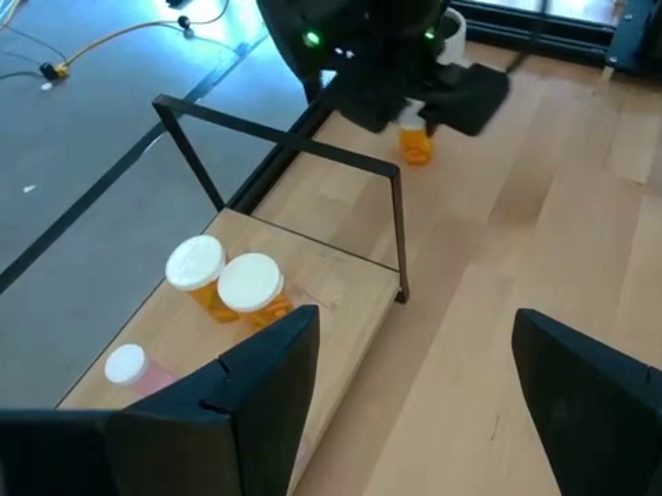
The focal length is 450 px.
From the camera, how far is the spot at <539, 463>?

13 inches from the camera.

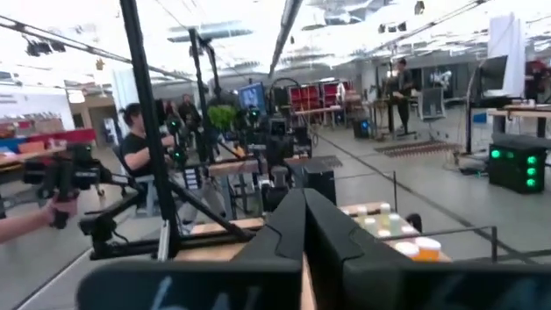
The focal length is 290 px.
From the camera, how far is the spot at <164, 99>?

162 inches from the camera.

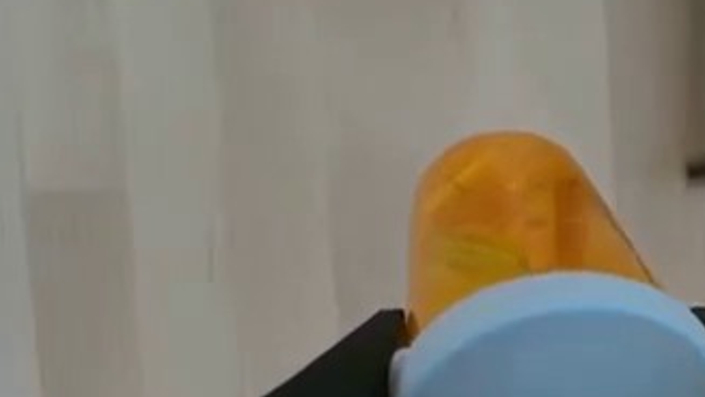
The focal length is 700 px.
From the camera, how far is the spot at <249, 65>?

14 inches from the camera.

